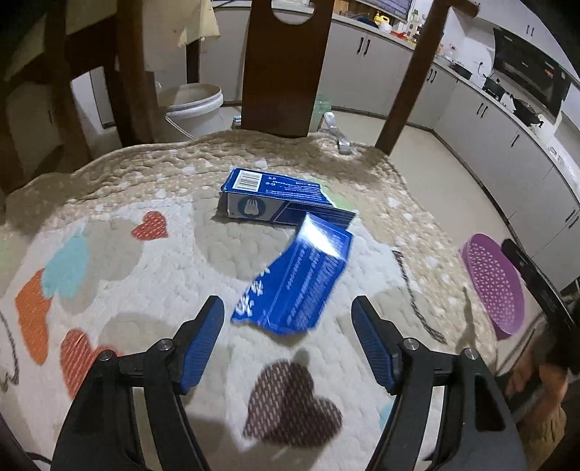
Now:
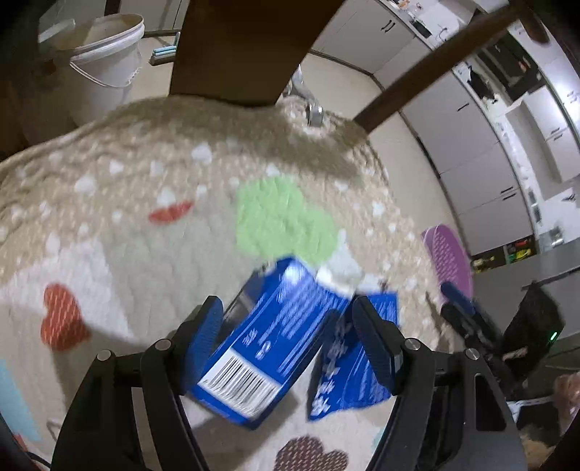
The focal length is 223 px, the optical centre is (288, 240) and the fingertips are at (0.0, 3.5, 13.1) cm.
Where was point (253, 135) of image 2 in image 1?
[294, 155]
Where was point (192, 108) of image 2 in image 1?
[255, 137]
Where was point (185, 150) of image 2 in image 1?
[251, 161]
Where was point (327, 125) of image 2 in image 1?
[355, 153]
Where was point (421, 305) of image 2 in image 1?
[445, 283]
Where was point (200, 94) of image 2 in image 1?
[258, 130]
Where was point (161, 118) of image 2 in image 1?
[237, 141]
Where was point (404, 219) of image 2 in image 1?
[422, 212]
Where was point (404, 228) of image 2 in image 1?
[422, 218]
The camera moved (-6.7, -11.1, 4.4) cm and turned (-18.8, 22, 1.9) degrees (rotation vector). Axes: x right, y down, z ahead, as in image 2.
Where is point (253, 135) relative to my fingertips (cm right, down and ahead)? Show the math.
In image 1: (294, 155)
Lens distortion: small
Corrected for the turn = (294, 155) rotated by (18.8, -22, -1.9) degrees = (190, 44)
Shift in y = 44 - 135 = -91 px
Pixels from centre = 44 - 240 = -196 px
Depth = (focal length * move down - pixels from centre * move ahead) / shift = (223 * (-11.1) - (-196) * 4.4) / (-91) = (-2475.3 - (-862.4)) / (-91) = -1612.9 / (-91) = 17.7 cm
Right of the camera ≈ -3.0 cm
Down from the camera ≈ -9.1 cm
From the fingertips = (right, down, depth) - fingertips = (-3.0, -9.1, 17.7) - (0.0, 3.5, 13.1) = (-3.0, -12.6, 4.6) cm
Would closing now pinch that exact spot? no
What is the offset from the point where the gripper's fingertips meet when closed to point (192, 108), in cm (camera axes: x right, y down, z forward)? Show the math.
In image 1: (255, 137)
Lens distortion: large, but it has little effect on this depth
Corrected for the turn = (255, 137) rotated by (18.8, -22, -1.9) degrees = (124, -2)
Shift in y = -2 - 108 = -110 px
Pixels from centre = -2 - 240 = -242 px
Depth = (focal length * move down - pixels from centre * move ahead) / shift = (223 * (-11.1) - (-242) * 4.4) / (-110) = (-2475.3 - (-1064.8)) / (-110) = -1410.5 / (-110) = 12.8 cm
Right of the camera ≈ -6.8 cm
Down from the camera ≈ -9.5 cm
From the fingertips = (right, down, depth) - fingertips = (-6.8, -9.5, 12.8) - (0.0, 3.5, 13.1) = (-6.8, -13.0, -0.3) cm
Would closing now pinch that exact spot? no
